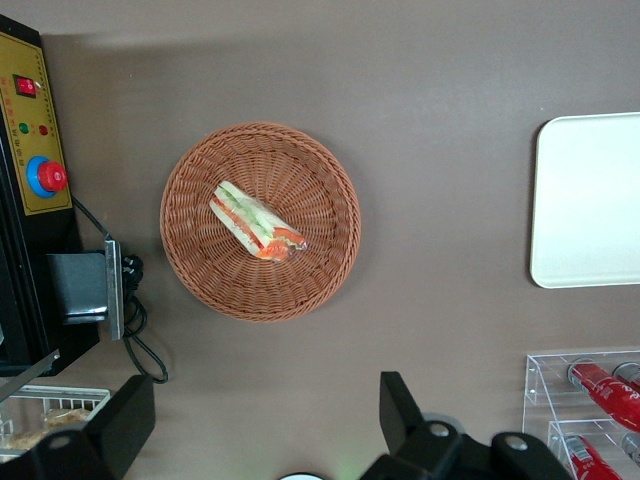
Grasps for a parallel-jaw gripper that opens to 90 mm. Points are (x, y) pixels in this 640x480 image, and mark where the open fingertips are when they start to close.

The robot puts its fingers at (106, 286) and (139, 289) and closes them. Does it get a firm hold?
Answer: Yes

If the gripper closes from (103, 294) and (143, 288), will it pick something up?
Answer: Yes

